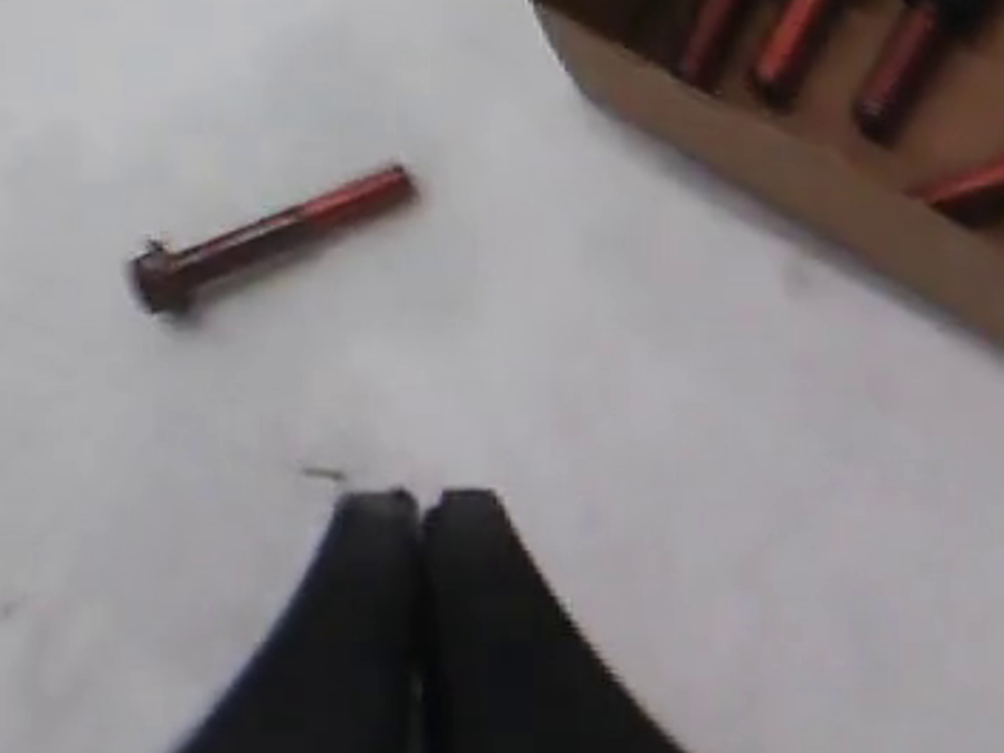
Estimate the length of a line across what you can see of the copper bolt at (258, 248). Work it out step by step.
Physical span ≈ 7.0 cm
Edges: (136, 289), (412, 198)
Span in pixels = √((412 − 136)² + (289 − 198)²) = 291 px
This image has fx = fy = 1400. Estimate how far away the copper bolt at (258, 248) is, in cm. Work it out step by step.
Depth = focal length × physical span ÷ span in pixels = 1400 × 7.0 ÷ 291 = 33.7 cm
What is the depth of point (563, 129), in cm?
32.7
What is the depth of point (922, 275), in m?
0.280
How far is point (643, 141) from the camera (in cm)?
32.1
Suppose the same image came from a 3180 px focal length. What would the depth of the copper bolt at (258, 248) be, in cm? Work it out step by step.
Depth = focal length × physical span ÷ span in pixels = 3180 × 7.0 ÷ 291 = 76.5 cm
